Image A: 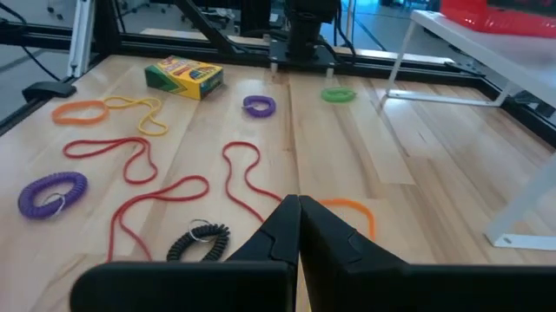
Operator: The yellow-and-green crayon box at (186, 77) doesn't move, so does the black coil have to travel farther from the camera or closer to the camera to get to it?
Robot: farther
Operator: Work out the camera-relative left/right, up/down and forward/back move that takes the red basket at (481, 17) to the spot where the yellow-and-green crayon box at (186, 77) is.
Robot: 14.9 inches to the left, 1.9 inches down, 3.2 inches forward
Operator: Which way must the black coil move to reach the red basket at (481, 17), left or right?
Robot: right
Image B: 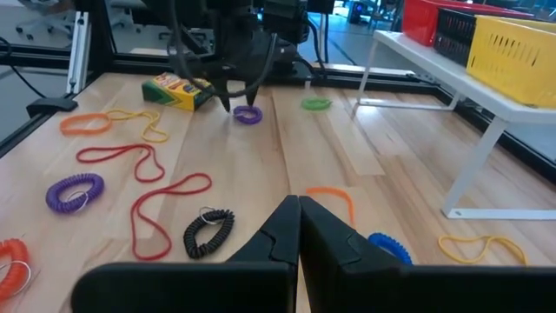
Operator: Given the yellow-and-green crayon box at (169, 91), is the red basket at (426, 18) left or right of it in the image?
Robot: right
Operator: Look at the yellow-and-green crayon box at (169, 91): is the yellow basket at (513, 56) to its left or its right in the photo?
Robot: right
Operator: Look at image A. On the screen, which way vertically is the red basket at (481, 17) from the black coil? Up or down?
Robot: up
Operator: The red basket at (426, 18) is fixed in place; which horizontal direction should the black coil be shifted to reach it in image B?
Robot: right
